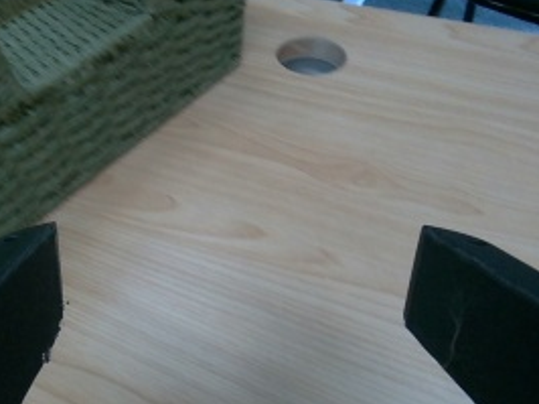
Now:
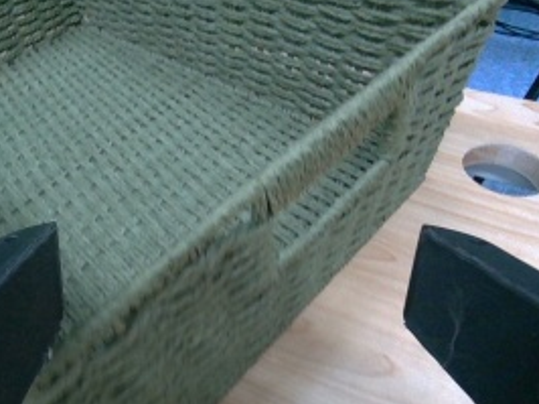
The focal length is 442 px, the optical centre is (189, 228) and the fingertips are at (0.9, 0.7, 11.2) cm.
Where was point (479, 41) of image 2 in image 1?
out of view
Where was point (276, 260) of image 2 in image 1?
[19, 79]
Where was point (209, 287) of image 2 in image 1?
out of view
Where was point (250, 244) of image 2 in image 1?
out of view
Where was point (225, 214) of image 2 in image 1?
out of view
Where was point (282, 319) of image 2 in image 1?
[76, 166]
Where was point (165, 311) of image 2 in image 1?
out of view
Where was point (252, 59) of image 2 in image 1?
out of view
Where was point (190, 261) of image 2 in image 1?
out of view
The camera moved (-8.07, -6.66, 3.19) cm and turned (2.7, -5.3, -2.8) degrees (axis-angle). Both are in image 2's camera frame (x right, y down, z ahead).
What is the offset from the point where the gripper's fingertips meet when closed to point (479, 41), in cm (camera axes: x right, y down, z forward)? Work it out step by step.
In image 1: out of view, so can't triangulate
Depth ≈ 20.9 cm
Right of the camera ≈ 13.8 cm
Down from the camera ≈ -9.0 cm
From the fingertips = (right, down, depth) − fingertips = (13.8, -9.0, 20.9) − (0.9, 0.7, 11.2) = (12.9, -9.7, 9.7) cm
Between the fingers? no
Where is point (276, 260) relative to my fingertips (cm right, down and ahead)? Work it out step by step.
In image 1: (19, 79)
Lens distortion: small
With the camera's turn undone = (19, 79) rotated by (-2.7, 5.3, 2.8) degrees = (73, 99)
Shift in x = 73 − 276 = -203 px
Pixels from centre = 73 − 189 = -116 px
Depth = (focal length × move right − pixels from centre × move ahead) / shift = (442 × (-8.07) − (-116) × 3.19) / (-203) = (-3566.94 − (-370.04)) / (-203) = -3196.9 / (-203) = 15.7 cm
Right of the camera = (x − centre x) × depth / focal length = (276 − 189) × 15.7 / 442 = 3.1 cm
Down from the camera = (y − centre y) × depth / focal length = (260 − 228) × 15.7 / 442 = 1.1 cm
From the fingertips = (right, down, depth) − fingertips = (3.1, 1.1, 15.7) − (0.9, 0.7, 11.2) = (2.2, 0.4, 4.5) cm
Between the fingers? no
